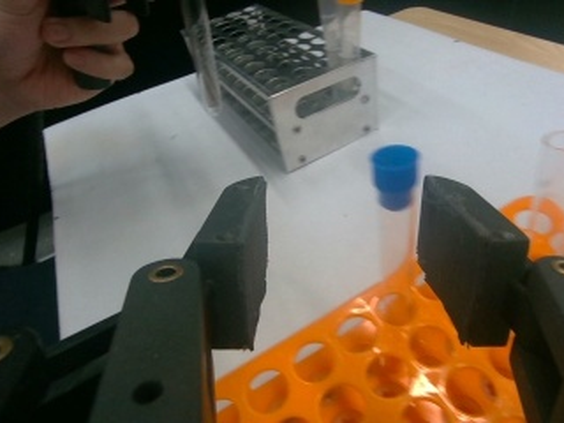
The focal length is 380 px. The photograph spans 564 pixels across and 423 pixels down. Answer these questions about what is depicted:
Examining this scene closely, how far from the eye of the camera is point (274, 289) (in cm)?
25.6

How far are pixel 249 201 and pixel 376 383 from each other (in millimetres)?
106

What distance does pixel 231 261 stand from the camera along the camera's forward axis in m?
0.076

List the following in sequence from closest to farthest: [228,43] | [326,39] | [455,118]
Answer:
[326,39], [455,118], [228,43]

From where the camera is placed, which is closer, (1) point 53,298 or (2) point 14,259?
(1) point 53,298

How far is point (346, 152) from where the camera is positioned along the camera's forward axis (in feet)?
1.133

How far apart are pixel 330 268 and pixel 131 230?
0.579ft

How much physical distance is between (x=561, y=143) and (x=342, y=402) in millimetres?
130

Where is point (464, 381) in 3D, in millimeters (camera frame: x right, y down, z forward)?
(72, 68, 145)

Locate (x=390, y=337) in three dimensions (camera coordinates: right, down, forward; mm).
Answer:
(47, 55, 163)

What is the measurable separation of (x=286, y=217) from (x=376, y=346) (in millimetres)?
155

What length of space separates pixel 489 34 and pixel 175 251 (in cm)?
50.6

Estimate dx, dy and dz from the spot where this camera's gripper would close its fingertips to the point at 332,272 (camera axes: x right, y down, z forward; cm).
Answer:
(1.5, 3.4, 14.4)

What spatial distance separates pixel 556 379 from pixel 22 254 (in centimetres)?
152.2

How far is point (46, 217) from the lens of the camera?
1.361 m

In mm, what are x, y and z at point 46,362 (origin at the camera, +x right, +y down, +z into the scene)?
(-37, 24, 65)

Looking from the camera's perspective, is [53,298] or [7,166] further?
[7,166]

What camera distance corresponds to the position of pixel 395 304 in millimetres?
175

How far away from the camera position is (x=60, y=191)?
0.399 m

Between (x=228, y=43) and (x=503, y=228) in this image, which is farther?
(x=228, y=43)

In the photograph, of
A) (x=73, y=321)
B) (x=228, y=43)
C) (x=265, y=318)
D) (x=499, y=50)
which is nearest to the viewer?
(x=265, y=318)

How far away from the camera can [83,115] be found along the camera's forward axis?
1.687 ft

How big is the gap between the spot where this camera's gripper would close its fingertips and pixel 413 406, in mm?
81

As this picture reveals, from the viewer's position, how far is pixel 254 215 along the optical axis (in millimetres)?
89

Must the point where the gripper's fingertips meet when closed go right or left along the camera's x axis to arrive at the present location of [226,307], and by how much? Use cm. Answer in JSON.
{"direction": "left", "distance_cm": 3.0}

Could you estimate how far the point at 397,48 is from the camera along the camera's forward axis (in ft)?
1.574

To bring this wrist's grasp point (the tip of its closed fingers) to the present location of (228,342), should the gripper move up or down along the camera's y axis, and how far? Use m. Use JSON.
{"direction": "down", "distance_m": 0.021}
